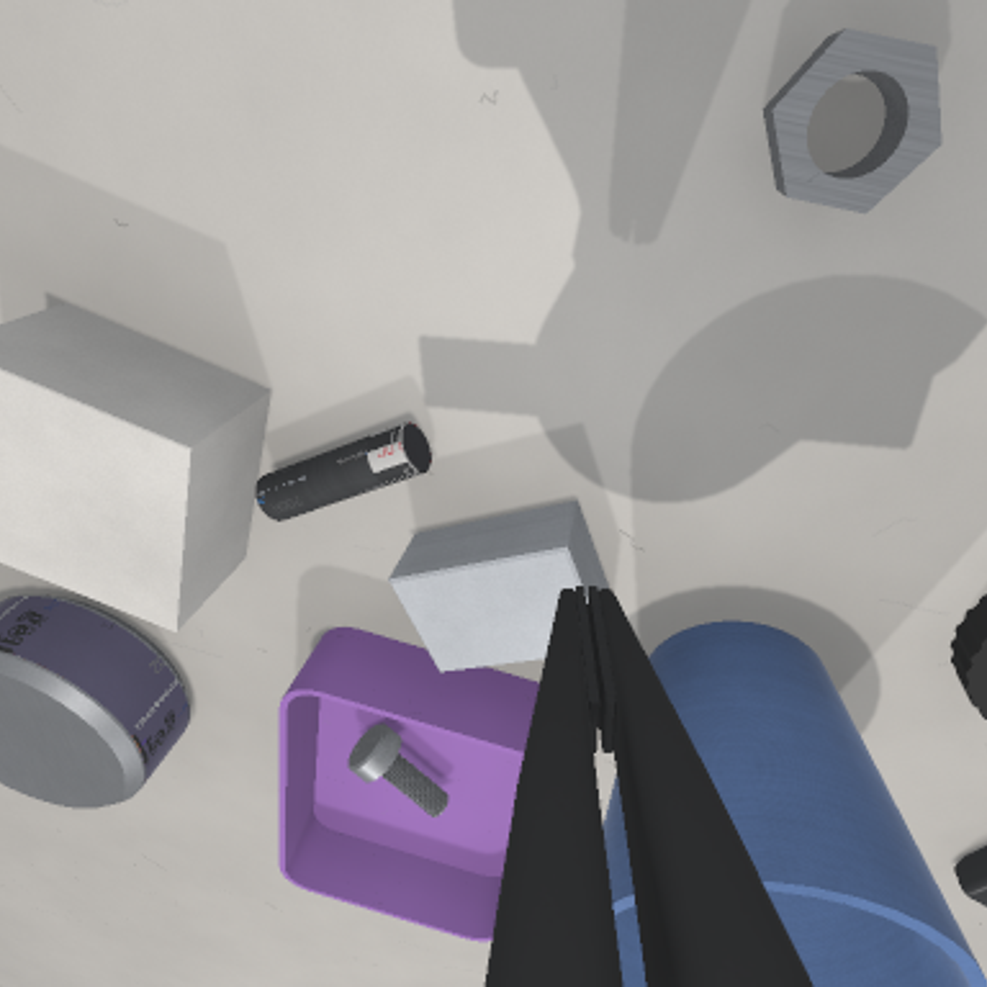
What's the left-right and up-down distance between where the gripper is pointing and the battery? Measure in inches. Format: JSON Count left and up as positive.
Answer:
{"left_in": 2.3, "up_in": 0.3}
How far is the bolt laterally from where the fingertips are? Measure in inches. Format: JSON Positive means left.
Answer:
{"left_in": 2.4}
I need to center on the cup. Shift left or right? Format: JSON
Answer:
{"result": "right"}
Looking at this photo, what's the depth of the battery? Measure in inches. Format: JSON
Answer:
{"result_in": 6.5}
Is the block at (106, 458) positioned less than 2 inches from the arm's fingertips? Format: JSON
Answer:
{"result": false}
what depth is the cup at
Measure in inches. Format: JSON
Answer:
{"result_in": 4.9}
